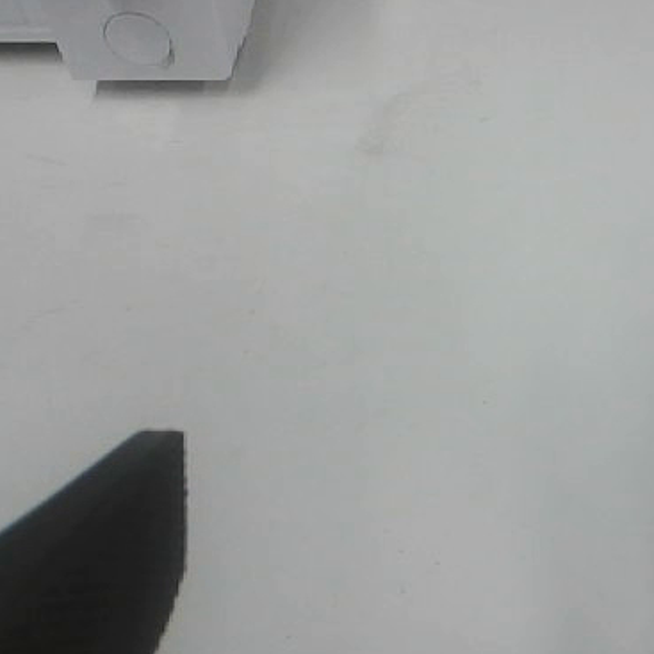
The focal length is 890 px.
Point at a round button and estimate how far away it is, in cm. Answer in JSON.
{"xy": [138, 36], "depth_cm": 46.5}
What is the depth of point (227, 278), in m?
0.426
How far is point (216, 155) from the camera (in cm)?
48.2
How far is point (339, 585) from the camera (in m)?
0.330
